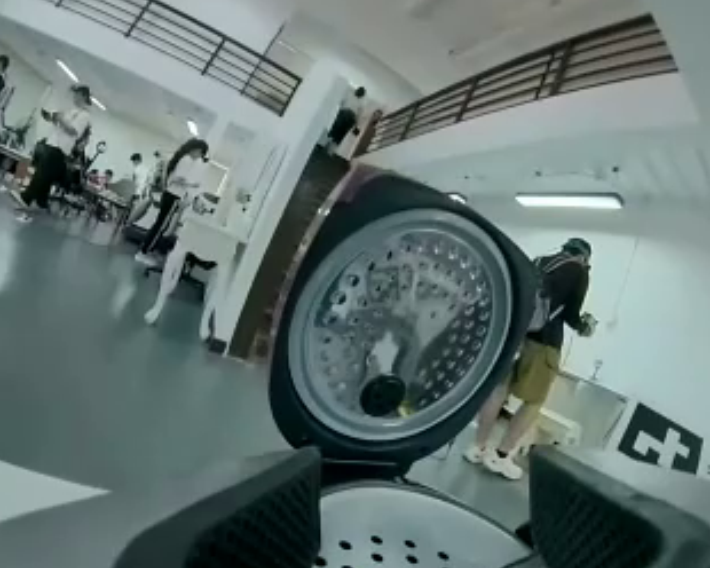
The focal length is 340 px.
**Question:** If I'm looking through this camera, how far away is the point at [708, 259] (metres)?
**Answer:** 1.86 m

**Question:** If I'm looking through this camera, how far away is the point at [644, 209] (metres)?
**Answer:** 2.49 m

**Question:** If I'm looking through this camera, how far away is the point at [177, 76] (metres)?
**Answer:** 4.76 m

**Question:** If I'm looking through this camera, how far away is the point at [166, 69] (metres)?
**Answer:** 4.66 m

